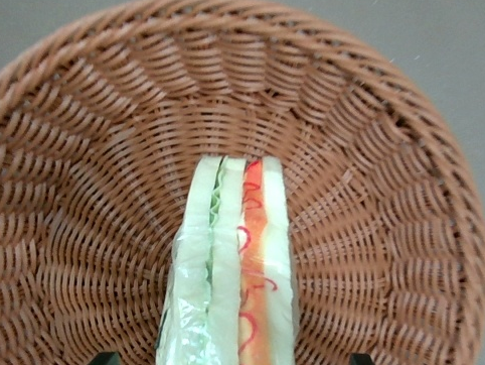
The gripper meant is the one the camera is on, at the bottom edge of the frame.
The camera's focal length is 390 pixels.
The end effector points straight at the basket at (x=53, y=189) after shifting 113 mm left and 67 mm up.
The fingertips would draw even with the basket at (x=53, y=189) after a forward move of 79 mm.
